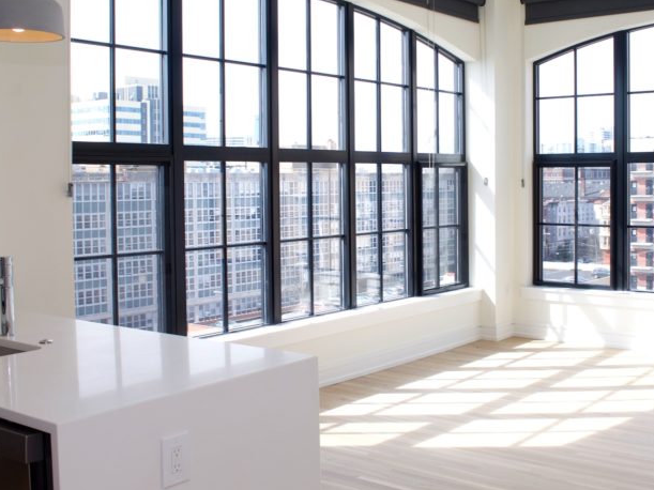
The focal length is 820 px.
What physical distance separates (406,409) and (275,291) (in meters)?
1.14

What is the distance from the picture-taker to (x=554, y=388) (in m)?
5.54

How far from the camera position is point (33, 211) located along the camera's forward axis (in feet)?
13.3

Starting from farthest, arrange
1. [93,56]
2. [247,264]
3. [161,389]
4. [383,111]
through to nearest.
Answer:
[383,111]
[247,264]
[93,56]
[161,389]

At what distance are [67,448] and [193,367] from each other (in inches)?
21.3

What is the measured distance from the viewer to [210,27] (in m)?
5.04

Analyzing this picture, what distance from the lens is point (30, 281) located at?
4.06 m

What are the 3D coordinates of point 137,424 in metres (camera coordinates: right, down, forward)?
(-0.46, 0.44, 2.07)

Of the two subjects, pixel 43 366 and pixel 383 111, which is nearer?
pixel 43 366

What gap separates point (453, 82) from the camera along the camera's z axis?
23.6 ft

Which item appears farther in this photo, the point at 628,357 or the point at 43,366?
the point at 628,357

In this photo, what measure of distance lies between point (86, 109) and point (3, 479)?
2.76 metres

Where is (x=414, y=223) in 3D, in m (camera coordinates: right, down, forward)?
(0.72, -0.18, 6.69)

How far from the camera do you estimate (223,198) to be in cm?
511

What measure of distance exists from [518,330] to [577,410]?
2438 mm

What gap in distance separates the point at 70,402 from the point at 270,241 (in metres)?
3.35

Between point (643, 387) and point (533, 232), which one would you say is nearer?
point (643, 387)

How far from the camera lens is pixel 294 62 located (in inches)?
220

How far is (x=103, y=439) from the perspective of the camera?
200 centimetres

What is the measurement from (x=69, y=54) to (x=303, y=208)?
204 cm

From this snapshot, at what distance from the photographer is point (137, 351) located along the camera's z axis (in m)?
2.66

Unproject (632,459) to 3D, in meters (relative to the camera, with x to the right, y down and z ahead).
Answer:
(1.57, 1.10, 4.14)

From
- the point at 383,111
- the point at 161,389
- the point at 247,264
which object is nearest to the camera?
the point at 161,389
